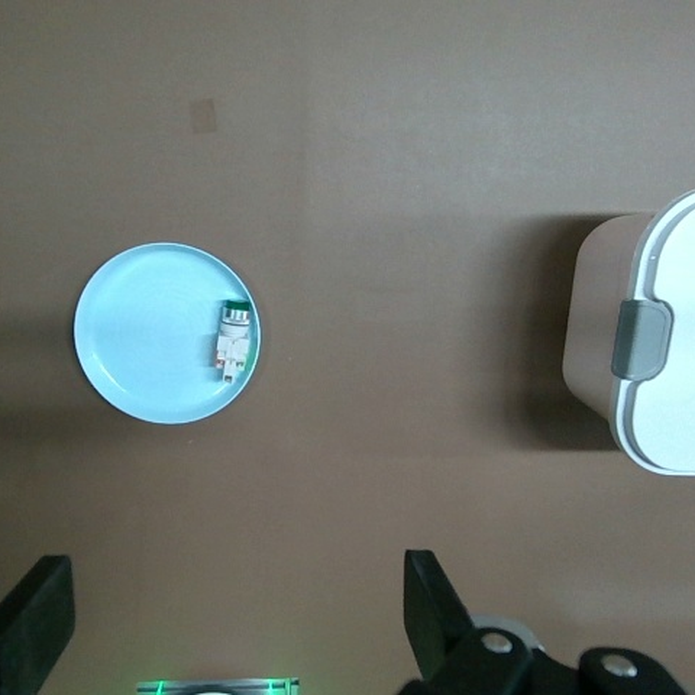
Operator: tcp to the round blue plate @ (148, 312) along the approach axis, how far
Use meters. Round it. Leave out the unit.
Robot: 0.41
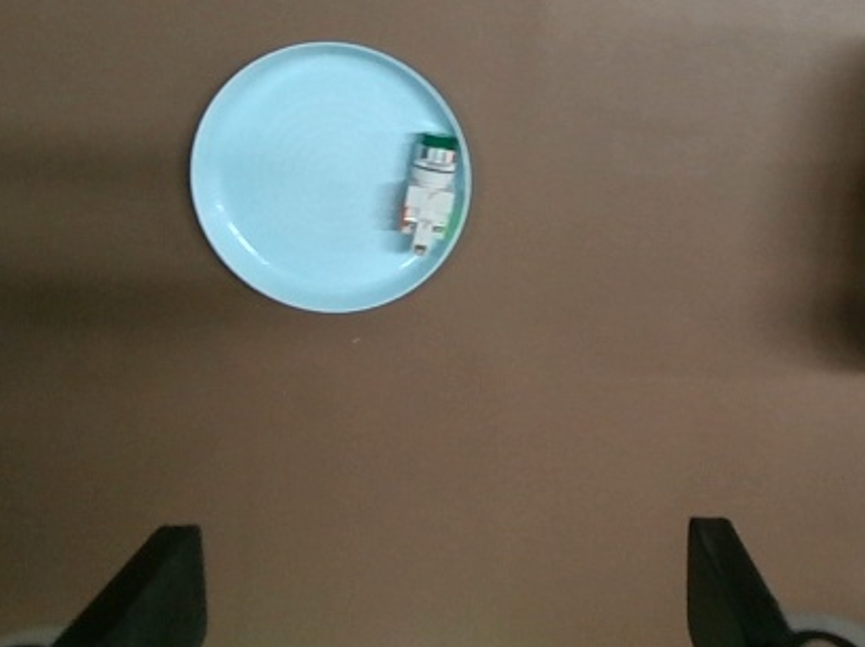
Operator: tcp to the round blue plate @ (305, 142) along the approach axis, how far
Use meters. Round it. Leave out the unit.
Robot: 0.40
